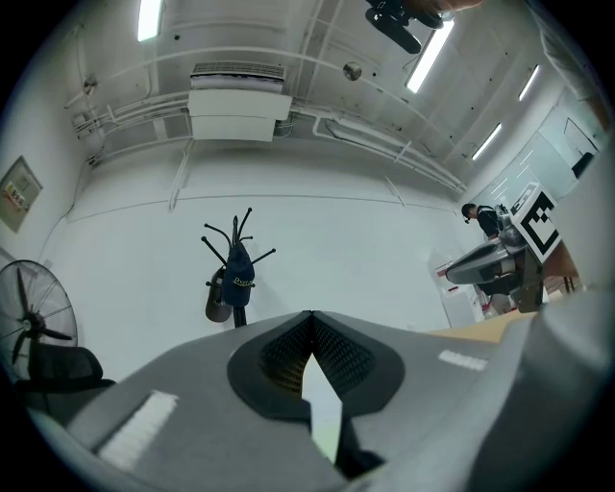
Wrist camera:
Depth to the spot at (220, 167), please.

1.23 meters

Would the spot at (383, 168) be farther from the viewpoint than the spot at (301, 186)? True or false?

true

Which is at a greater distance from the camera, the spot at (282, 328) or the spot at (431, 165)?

the spot at (431, 165)

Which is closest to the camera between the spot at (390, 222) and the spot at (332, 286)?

the spot at (332, 286)

